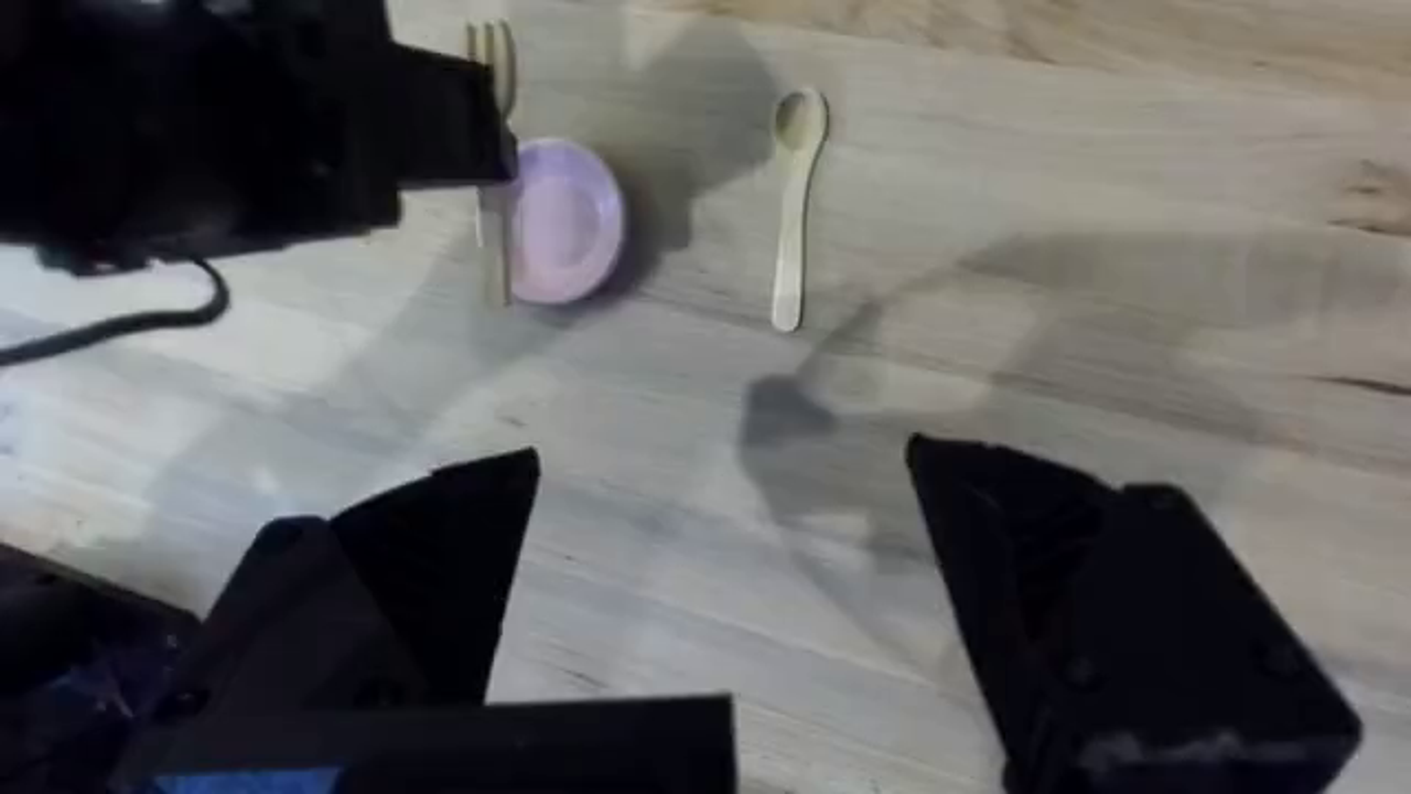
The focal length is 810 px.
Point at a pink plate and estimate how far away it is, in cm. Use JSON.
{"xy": [565, 195], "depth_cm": 39.4}
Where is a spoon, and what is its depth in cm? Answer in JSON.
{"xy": [801, 111], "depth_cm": 36.3}
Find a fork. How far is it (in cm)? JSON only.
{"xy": [488, 36], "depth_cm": 31.8}
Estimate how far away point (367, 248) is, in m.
0.430
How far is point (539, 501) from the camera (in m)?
0.420
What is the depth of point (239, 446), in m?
0.466
